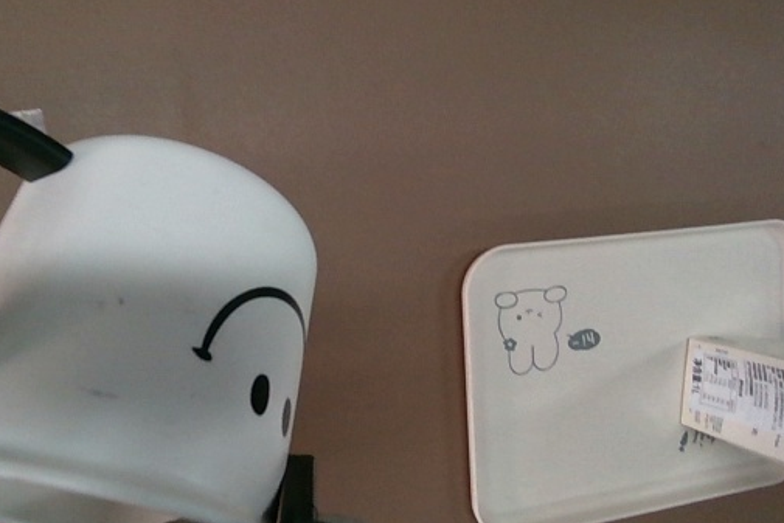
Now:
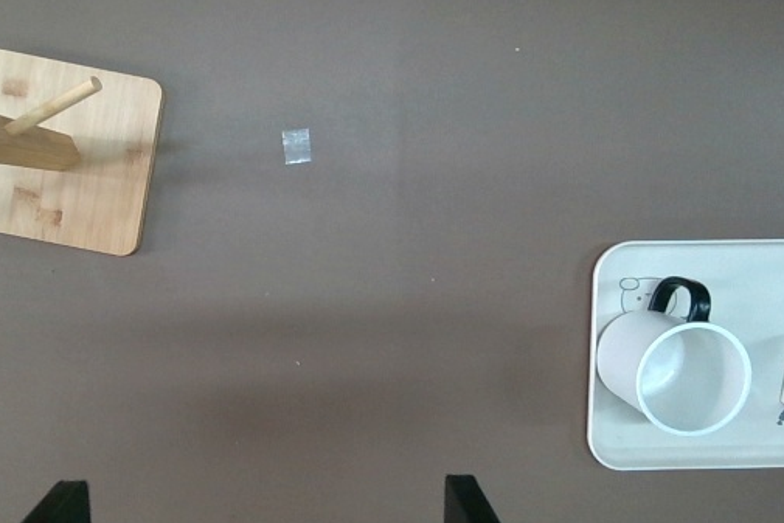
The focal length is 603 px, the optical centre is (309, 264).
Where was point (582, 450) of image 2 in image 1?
[467, 520]
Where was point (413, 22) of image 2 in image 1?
out of view
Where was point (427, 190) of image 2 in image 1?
hidden
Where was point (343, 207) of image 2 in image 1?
hidden
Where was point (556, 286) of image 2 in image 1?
[416, 312]
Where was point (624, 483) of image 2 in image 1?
out of view
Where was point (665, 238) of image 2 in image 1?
[541, 238]
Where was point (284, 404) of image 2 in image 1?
out of view
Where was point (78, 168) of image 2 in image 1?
out of view
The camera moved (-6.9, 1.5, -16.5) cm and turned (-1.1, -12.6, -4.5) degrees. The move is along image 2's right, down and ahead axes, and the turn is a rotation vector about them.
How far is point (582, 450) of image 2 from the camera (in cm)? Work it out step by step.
Match in image 1: (467, 520)
Lens distortion: small
Corrected for the turn = (467, 520) rotated by (1.1, 12.6, 4.5) degrees = (595, 545)
Parallax in y = 545 - 450 = 95 px
Pixels from centre = 545 - 264 = 281 px
Depth = (focal length · move down - pixels from centre · move ahead) / parallax = (603 · 1.5 - 281 · (-16.5)) / 95 = (904.5 - (-4636.5)) / 95 = 5541 / 95 = 58.3 cm
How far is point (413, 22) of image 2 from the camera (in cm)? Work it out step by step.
Match in image 1: out of view, so can't triangulate
Depth ≈ 53.6 cm
